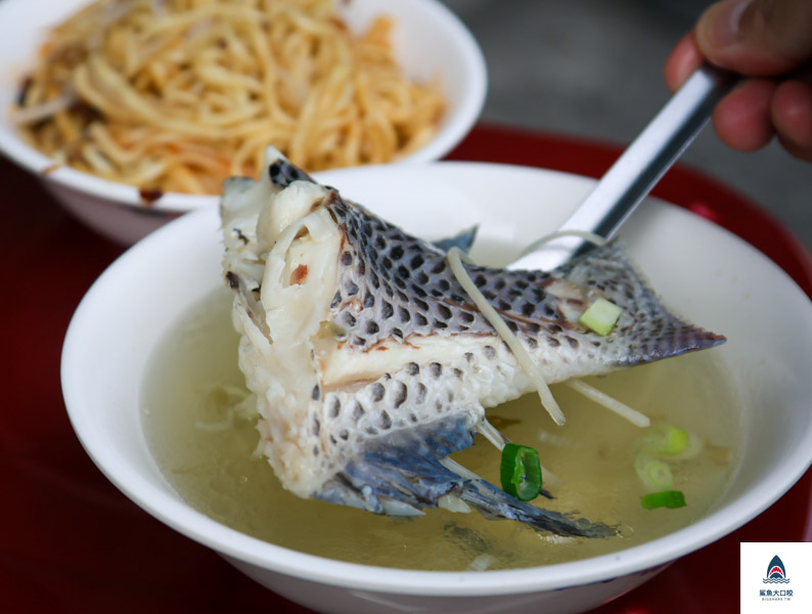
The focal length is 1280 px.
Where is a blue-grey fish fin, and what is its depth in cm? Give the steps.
Position in the image: (434, 480)
Endpoints: (352, 459), (614, 529)
Size in the image = sqrt((614 - 352)^2 + (529 - 459)^2) = 271 px
Physical size: about 5.7 cm
Distance = focal length * physical size / size in the image = 1280 * 5.7 / 271 = 26.9 cm
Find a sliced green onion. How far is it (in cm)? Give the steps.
Position in the image: (521, 472)
Endpoints: (513, 443), (527, 500)
Size in the image = sqrt((527 - 513)^2 + (500 - 443)^2) = 59 px
Physical size: about 1.3 cm
Distance = focal length * physical size / size in the image = 1280 * 1.3 / 59 = 28.2 cm
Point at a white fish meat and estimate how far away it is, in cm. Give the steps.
Position in the image: (405, 345)
Endpoints: (233, 308), (720, 341)
Size in the image = sqrt((720 - 233)^2 + (341 - 308)^2) = 488 px
Physical size: about 10.5 cm
Distance = focal length * physical size / size in the image = 1280 * 10.5 / 488 = 27.5 cm
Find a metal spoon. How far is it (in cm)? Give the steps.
Position in the image: (637, 168)
Endpoints: (543, 268), (727, 72)
Size in the image = sqrt((727 - 543)^2 + (268 - 72)^2) = 269 px
Physical size: about 7.2 cm
Distance = focal length * physical size / size in the image = 1280 * 7.2 / 269 = 34.3 cm
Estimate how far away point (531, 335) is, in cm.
29.4
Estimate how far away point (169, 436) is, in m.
0.306
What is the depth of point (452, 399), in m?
0.281
